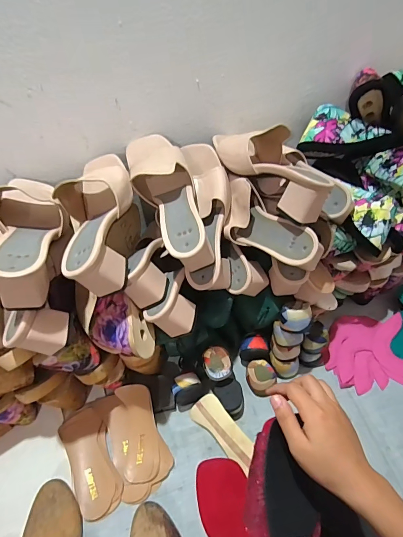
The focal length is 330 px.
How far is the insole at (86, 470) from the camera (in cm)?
54.3
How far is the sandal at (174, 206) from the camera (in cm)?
49.2
